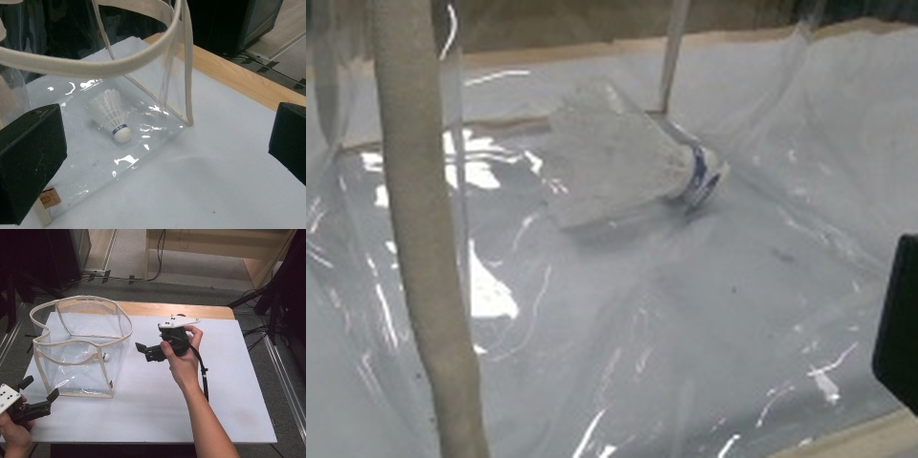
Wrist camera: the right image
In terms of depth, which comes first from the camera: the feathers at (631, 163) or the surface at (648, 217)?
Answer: the surface at (648, 217)
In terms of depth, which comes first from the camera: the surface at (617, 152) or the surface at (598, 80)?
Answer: the surface at (617, 152)
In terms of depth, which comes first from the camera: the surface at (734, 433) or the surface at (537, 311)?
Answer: the surface at (734, 433)
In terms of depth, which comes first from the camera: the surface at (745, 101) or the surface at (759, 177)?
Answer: the surface at (759, 177)
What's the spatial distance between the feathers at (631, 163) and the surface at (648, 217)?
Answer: 5.4 centimetres
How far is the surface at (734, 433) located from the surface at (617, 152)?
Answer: 18.9 centimetres
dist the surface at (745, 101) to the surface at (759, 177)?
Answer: 12.8 centimetres
